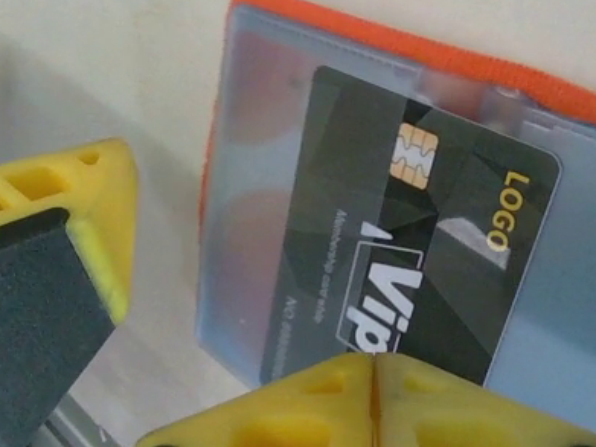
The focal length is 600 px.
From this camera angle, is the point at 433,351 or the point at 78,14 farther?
the point at 78,14

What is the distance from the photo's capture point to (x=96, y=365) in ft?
0.791

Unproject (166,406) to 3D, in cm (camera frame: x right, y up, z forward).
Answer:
(-4.4, -6.1, 21.5)

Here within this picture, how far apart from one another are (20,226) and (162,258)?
81 mm

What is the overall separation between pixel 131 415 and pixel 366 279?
0.136 m

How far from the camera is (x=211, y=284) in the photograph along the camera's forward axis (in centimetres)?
17.7

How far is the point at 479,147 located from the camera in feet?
0.357

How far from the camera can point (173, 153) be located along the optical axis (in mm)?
176

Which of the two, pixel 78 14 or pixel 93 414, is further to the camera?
pixel 93 414

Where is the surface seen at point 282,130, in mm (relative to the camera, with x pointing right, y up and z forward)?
(-3, 22, 142)

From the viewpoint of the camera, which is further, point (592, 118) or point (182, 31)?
point (182, 31)

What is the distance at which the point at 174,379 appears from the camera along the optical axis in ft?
0.680

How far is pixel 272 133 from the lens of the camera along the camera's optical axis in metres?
0.144

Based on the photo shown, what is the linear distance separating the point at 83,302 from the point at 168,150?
0.198 ft

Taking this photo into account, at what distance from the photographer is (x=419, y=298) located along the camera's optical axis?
12.6 centimetres

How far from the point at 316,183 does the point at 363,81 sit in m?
0.027

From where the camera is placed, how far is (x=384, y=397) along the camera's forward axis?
7.7cm

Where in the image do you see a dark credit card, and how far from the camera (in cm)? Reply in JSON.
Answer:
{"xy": [429, 243], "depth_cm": 12.1}
